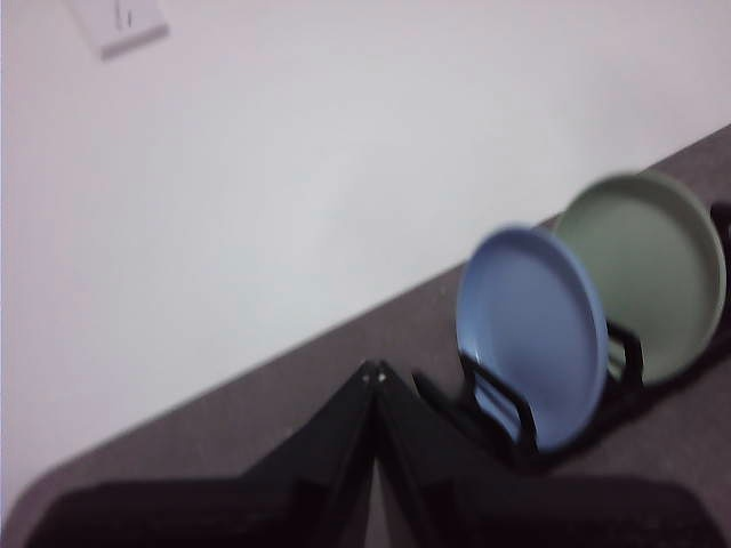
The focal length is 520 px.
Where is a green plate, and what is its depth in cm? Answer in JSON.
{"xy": [643, 236], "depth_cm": 48.3}
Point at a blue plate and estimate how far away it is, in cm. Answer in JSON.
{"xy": [531, 324], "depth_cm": 47.5}
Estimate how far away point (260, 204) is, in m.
0.745
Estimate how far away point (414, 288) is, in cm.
83.4
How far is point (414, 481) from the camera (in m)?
0.080
